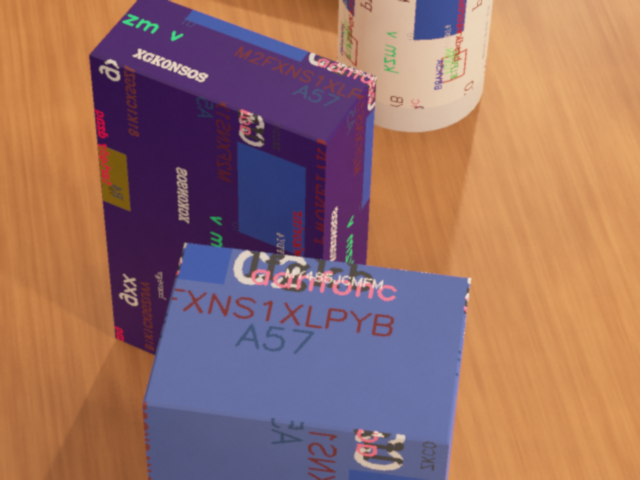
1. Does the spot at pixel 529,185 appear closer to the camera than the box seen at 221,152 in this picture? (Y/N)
N
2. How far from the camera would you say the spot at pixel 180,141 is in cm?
approx. 70.5 cm
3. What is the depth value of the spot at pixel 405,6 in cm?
approx. 84.4 cm
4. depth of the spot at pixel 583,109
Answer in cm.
approx. 91.1 cm
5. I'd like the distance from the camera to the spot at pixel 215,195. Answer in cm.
approx. 71.7 cm
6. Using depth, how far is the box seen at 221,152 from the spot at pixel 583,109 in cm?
approx. 26.5 cm
